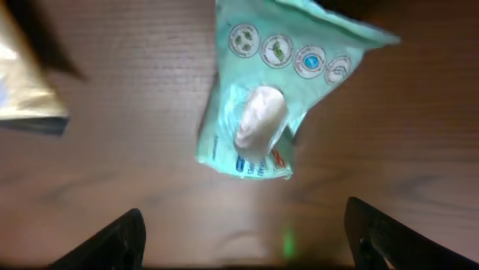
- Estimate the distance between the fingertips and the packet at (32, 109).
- About 12.9 centimeters
